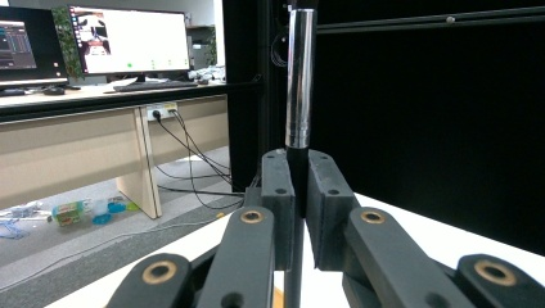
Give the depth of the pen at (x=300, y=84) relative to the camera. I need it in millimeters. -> 93 mm.
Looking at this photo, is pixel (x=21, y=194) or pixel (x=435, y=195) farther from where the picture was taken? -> Pixel (x=21, y=194).
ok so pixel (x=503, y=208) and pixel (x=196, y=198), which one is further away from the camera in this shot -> Pixel (x=196, y=198).
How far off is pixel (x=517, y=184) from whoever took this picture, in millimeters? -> 847 mm.
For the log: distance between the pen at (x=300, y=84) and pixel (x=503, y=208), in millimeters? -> 1099 mm.
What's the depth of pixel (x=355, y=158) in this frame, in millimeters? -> 1207 mm.
